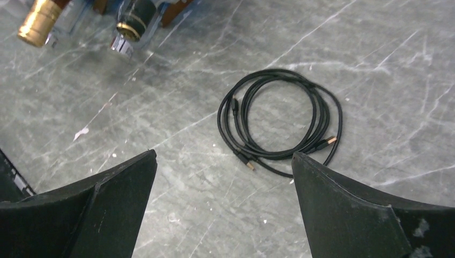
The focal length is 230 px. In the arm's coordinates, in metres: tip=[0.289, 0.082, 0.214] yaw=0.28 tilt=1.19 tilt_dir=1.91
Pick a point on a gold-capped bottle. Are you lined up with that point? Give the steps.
Gold-capped bottle: at (44, 13)
Going straight down, the gripper lands at: (249, 184)
Error right in the picture ≈ -0.260 m
Error up in the picture ≈ 0.212 m
Picture right, in the arm's axes = (cos(yaw), sin(yaw)) = (cos(0.28), sin(0.28)) = (0.961, 0.276)
Picture up, in the arm's axes = (-sin(yaw), cos(yaw)) = (-0.276, 0.961)
Move = error right × picture right + error up × picture up = -0.260 × (0.961, 0.276) + 0.212 × (-0.276, 0.961) = (-0.308, 0.132) m
New position = tip + move = (0.289, 0.082) + (-0.308, 0.132) = (-0.019, 0.214) m
Length of the move = √((-0.308)² + 0.132²) = 0.335 m
Lined up (within 0.02 m)? 0.335 ≥ 0.02, so no
